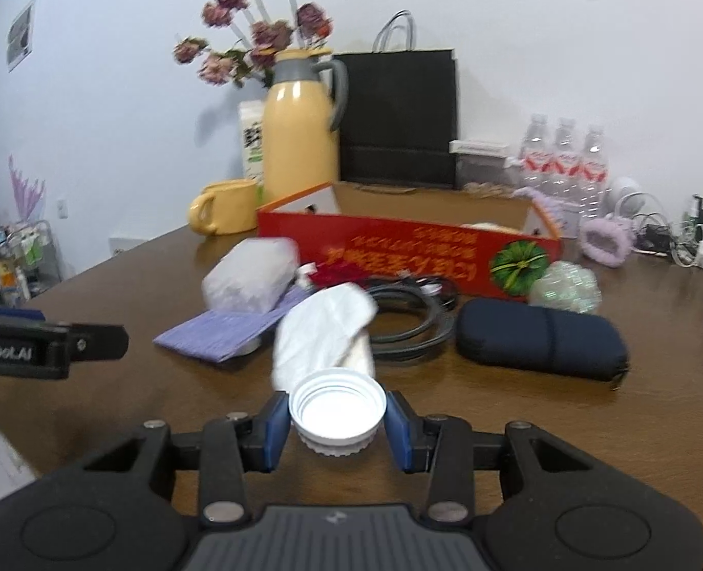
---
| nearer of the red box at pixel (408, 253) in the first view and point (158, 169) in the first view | the red box at pixel (408, 253) in the first view |
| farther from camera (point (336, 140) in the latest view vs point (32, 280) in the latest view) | point (32, 280) in the latest view |
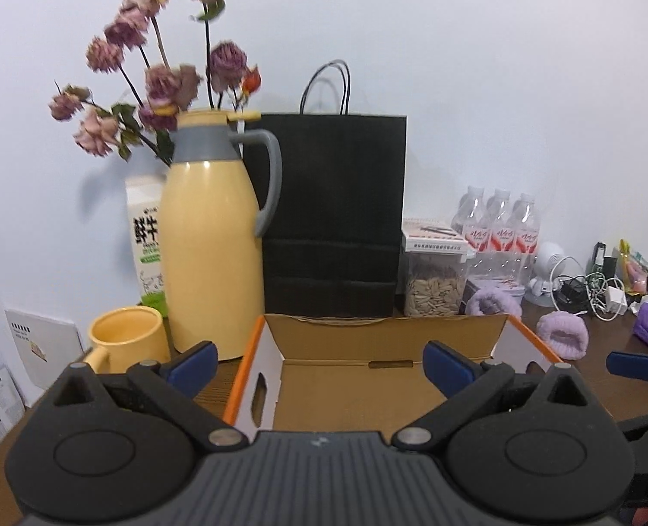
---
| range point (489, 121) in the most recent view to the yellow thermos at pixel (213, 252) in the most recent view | 563 mm |
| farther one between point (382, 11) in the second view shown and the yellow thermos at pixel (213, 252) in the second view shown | point (382, 11) in the second view shown |
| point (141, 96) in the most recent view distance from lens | 528 mm |
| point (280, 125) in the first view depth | 605 mm |
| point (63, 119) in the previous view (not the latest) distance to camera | 1156 mm |
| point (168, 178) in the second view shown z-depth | 354 mm |
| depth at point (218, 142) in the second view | 349 mm |
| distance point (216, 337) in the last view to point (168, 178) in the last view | 207 mm |
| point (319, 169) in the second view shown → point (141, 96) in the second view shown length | 428 mm |
